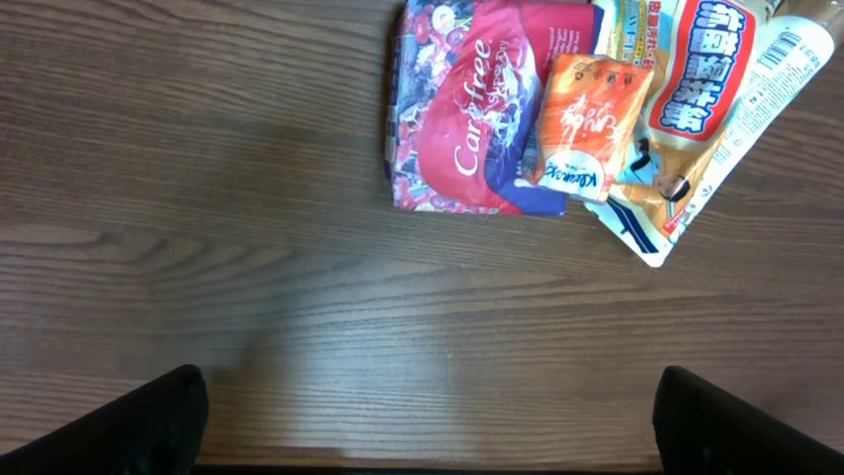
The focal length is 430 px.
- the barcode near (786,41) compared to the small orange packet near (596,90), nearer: small orange packet
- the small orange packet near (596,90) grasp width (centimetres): 5
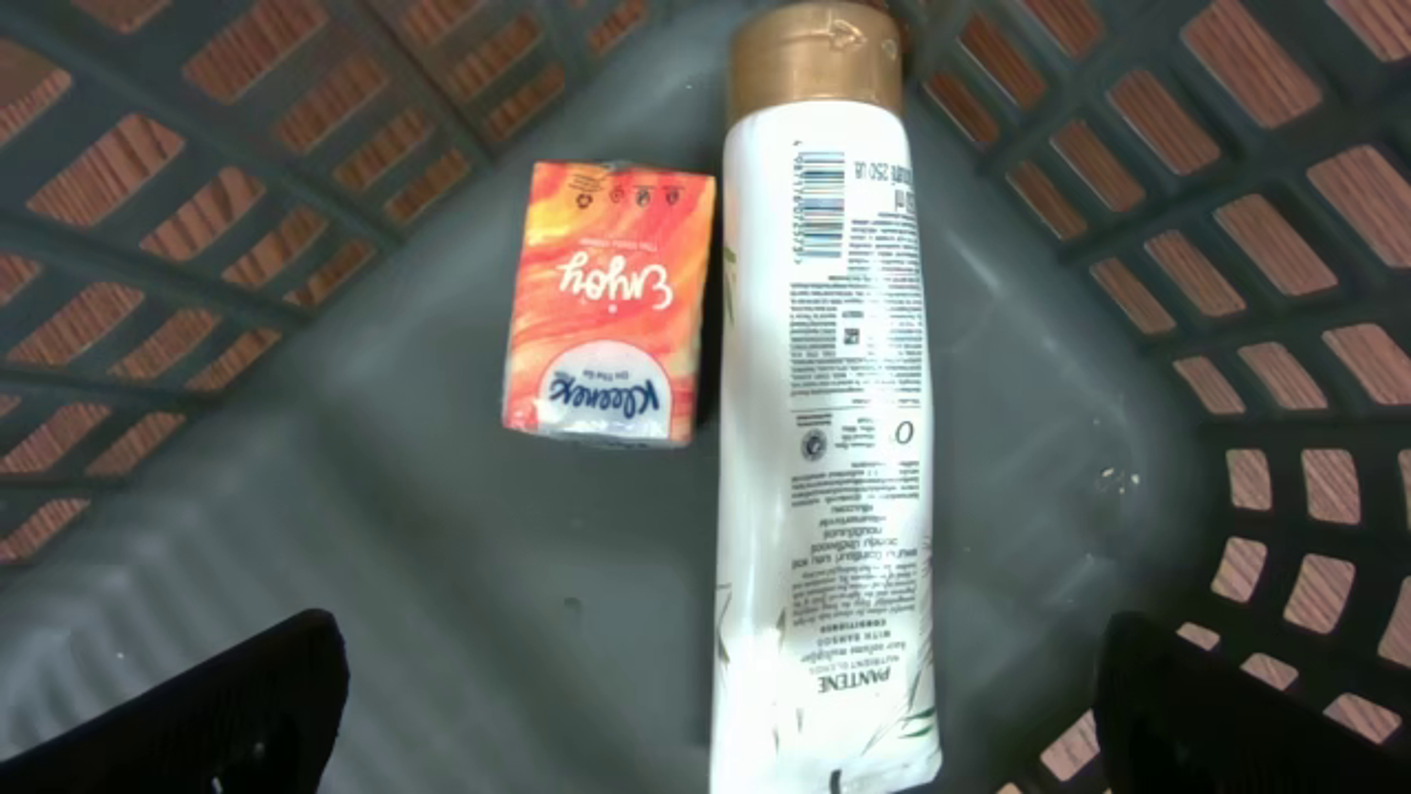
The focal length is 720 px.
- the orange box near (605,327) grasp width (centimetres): 5
